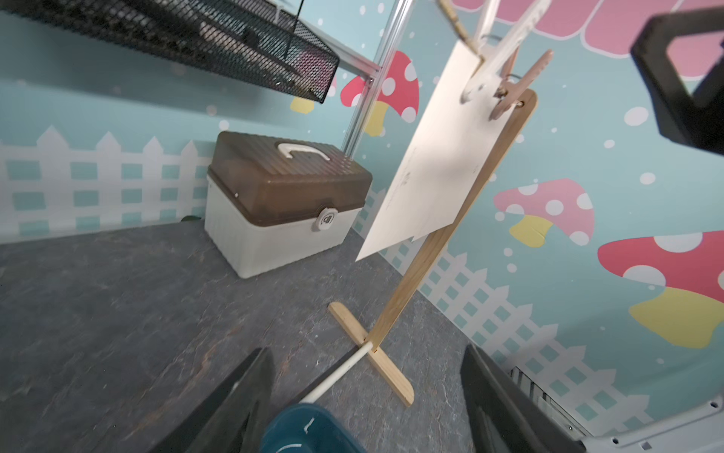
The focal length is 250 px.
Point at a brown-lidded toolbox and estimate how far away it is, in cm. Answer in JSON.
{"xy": [287, 189], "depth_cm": 43.8}
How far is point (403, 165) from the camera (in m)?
0.151
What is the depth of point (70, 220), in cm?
43.8
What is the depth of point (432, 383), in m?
0.496
